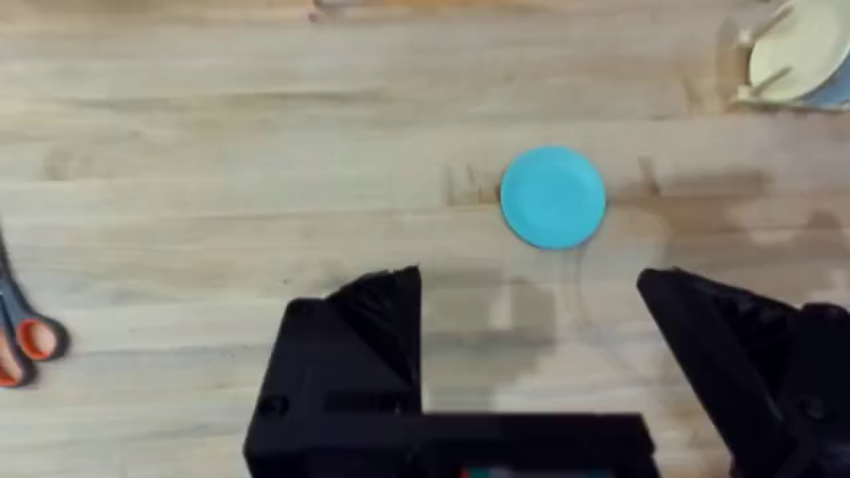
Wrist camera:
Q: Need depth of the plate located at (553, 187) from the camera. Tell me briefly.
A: The plate located at (553, 187) has a depth from the camera of 0.534 meters.
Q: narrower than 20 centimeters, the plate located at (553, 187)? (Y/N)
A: Y
